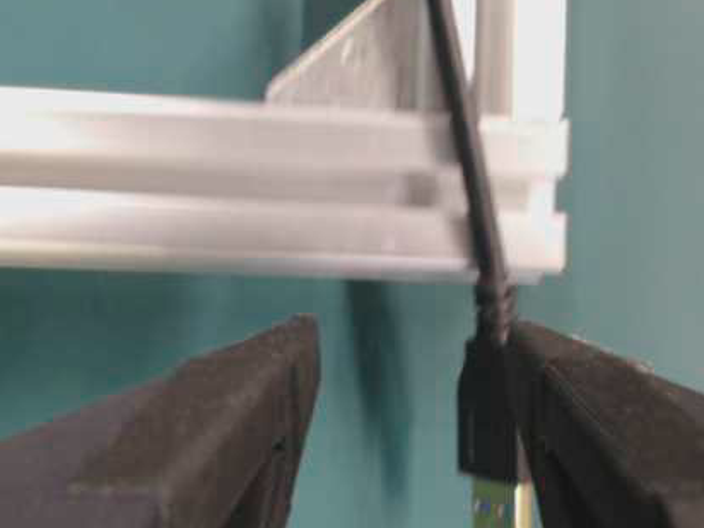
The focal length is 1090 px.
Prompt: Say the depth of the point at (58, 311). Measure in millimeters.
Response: 235 mm

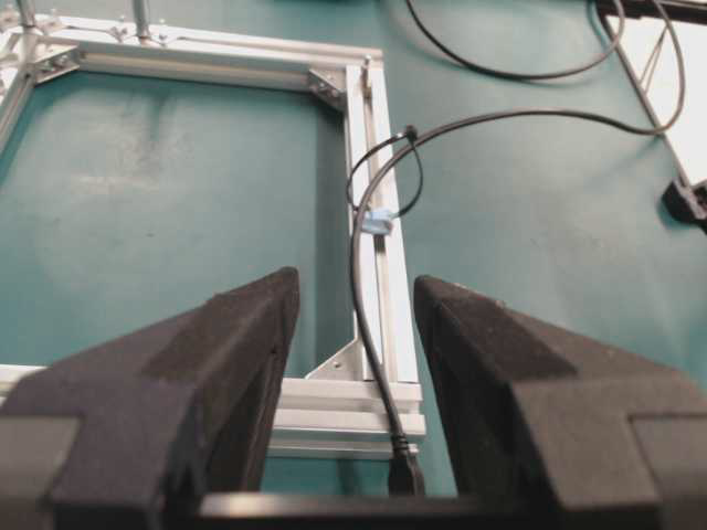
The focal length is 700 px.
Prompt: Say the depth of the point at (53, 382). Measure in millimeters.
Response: 79 mm

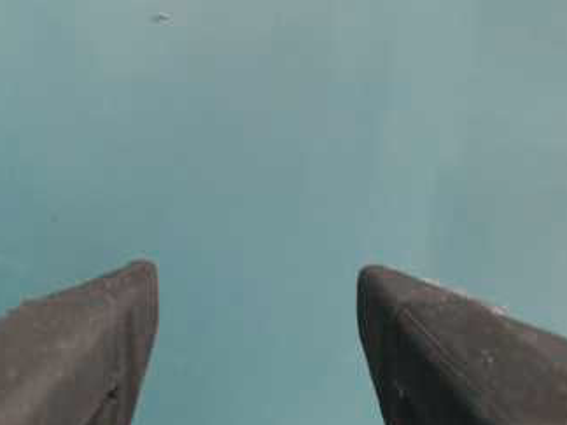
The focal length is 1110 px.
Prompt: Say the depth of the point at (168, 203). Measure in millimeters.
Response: 237 mm

